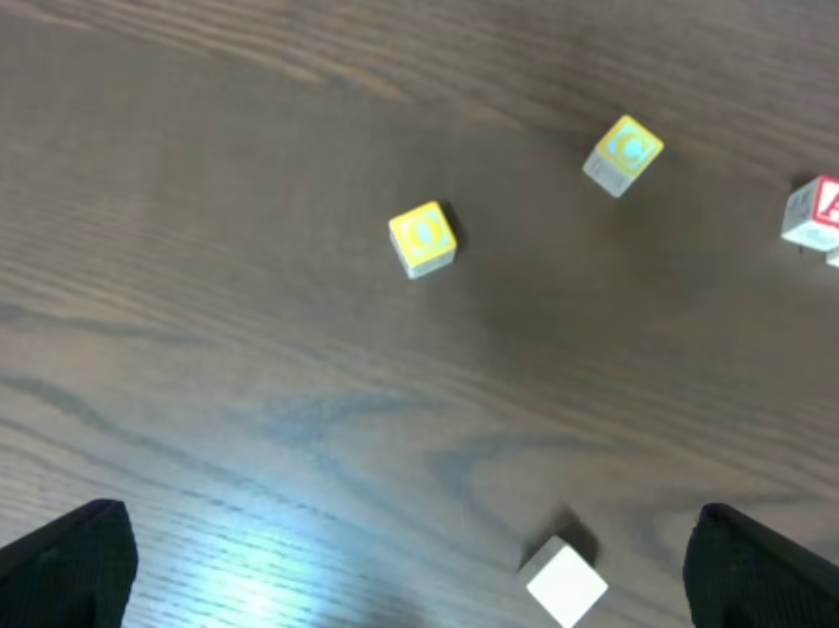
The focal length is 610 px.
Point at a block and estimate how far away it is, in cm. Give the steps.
Pixel: (631, 146)
Opposite edges: (602, 138), (640, 172)
Apparent size = sqrt((640 - 602)**2 + (172 - 138)**2) = 51 px
Actual size ~ 2.9 cm
Distance = focal length * actual size / apparent size = 610 * 2.9 / 51 = 34.7 cm
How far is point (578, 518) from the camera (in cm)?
34.1
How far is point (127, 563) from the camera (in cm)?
9.6
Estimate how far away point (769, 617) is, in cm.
7.5
